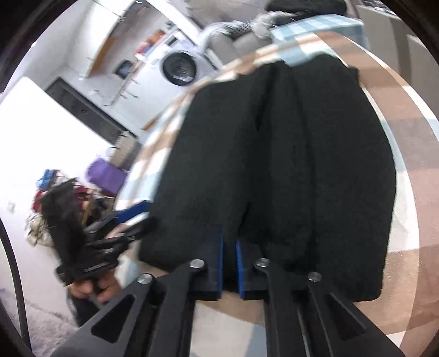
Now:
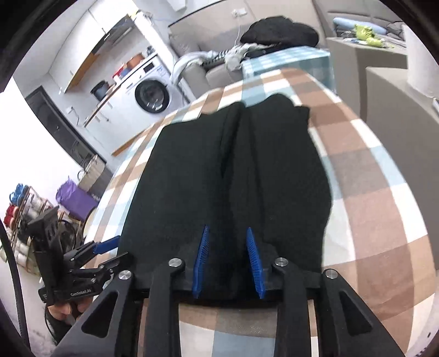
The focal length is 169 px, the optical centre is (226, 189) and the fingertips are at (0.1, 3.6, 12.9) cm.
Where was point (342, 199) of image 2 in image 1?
[407, 172]
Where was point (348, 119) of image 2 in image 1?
[400, 85]
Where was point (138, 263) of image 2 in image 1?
[165, 232]
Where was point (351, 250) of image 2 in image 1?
[415, 236]
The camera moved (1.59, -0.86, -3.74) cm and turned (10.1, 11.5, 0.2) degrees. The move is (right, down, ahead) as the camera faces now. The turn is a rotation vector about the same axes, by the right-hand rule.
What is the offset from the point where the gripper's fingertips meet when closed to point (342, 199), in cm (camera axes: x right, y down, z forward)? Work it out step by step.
Match in image 1: (407, 172)
Lens distortion: too large to triangulate
Depth ≈ 14.9 cm
Right of the camera ≈ 12.4 cm
Down from the camera ≈ 1.1 cm
From the fingertips = (right, down, depth) - fingertips = (12.4, 1.1, 14.9) - (0.1, 3.6, 12.9) = (12.3, -2.5, 2.0) cm
Between the fingers? no
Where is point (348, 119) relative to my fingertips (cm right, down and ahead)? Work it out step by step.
Match in image 1: (400, 85)
Lens distortion: too large to triangulate
Depth ≈ 20.2 cm
Right of the camera ≈ 19.7 cm
Down from the camera ≈ -11.2 cm
From the fingertips = (right, down, depth) - fingertips = (19.7, -11.2, 20.2) - (0.1, 3.6, 12.9) = (19.6, -14.8, 7.3) cm
Between the fingers? no
